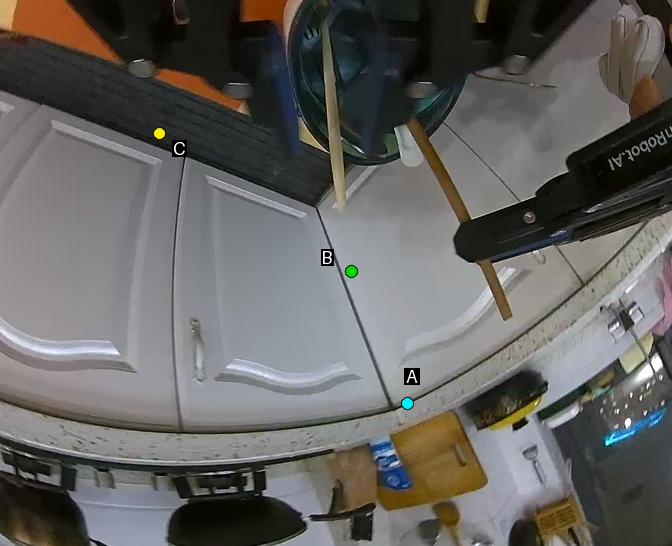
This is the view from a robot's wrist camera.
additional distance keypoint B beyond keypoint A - 8.4 inches
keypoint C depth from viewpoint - 26.5 inches
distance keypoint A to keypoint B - 14.7 inches
